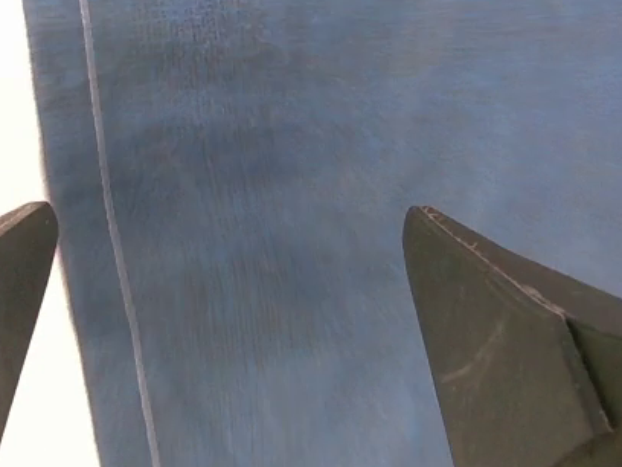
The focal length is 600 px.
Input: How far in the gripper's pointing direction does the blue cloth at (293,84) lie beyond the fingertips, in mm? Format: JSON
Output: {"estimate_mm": 82}
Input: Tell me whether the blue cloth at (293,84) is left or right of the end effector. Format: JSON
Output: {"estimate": "right"}
